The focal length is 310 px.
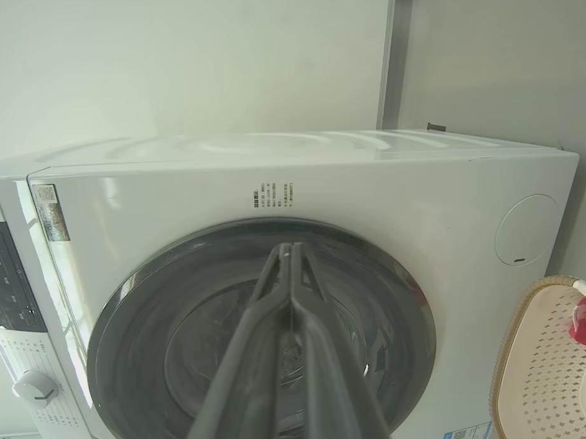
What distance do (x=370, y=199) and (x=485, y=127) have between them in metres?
0.43

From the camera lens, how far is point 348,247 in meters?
0.42

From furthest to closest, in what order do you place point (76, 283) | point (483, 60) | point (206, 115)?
point (206, 115) → point (483, 60) → point (76, 283)

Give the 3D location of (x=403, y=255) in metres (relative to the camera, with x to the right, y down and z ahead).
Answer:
(0.161, 0.052, 0.445)

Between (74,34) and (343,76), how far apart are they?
2.376ft

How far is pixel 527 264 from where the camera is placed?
1.558 feet

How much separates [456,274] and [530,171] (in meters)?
0.18

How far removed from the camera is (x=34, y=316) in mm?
421

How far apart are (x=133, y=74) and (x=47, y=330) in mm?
722

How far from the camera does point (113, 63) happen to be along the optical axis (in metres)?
0.87

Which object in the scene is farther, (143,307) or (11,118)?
(11,118)

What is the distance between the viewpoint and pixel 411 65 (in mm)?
980

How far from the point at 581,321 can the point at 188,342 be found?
0.57 meters

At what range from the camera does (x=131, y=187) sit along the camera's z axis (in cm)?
38.3

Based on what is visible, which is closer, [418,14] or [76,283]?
[76,283]

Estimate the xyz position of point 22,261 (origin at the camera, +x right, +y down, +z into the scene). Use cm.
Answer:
(-34.7, 5.4, 39.8)

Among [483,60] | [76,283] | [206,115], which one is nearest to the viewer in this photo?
[76,283]

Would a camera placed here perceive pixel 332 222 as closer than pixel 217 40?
Yes

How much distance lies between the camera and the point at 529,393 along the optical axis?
0.45 metres

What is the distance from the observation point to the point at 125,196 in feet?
1.26

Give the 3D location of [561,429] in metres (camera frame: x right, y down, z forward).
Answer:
(0.412, 0.323, 0.420)

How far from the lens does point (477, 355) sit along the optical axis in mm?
520

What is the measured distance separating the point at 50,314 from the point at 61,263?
0.291 feet
